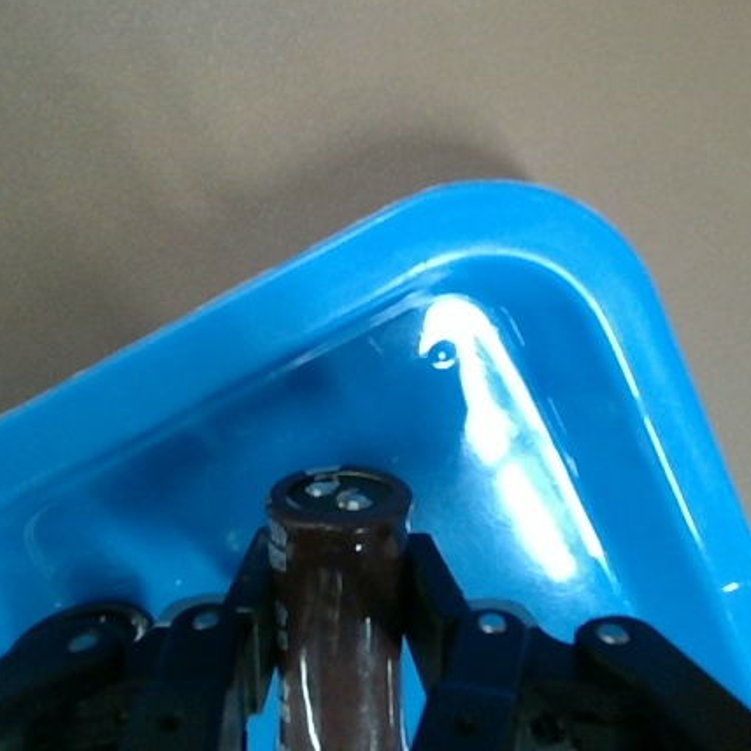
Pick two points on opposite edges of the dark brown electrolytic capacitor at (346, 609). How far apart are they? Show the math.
True span: about 2.4 cm
Opposite edges: (276, 609), (400, 609)
Apparent span = 400 - 276 = 124 px
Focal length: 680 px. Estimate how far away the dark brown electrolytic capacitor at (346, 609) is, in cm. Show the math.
Distance = focal length * true span / apparent span = 680 * 2.4 / 124 = 13.2 cm
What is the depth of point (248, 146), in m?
0.139
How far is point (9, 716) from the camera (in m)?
0.093
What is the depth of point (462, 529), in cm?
16.2
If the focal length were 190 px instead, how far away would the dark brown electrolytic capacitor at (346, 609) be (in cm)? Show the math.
Distance = focal length * true span / apparent span = 190 * 2.4 / 124 = 3.7 cm
